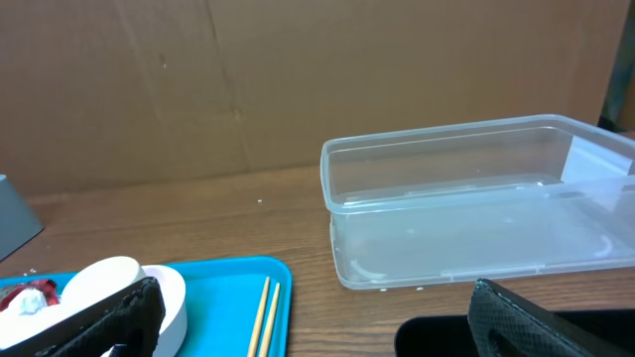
Looking at this photo, is the spot at [211, 230] or the spot at [119, 59] farther from where the picture was taken?
[A] the spot at [211, 230] [B] the spot at [119, 59]

B

In this photo, does the spot at [600, 53] lie less than 40 inches from the point the shot was taken from?
[A] No [B] Yes

B

What is the Euclidean distance between the spot at [234, 106] and the spot at [582, 111]?
[A] 13.8 inches [B] 24.9 inches

B

Judging by depth only, is the spot at [183, 162] nearer to the viewer than the spot at [356, 38]?
[A] Yes [B] No

B

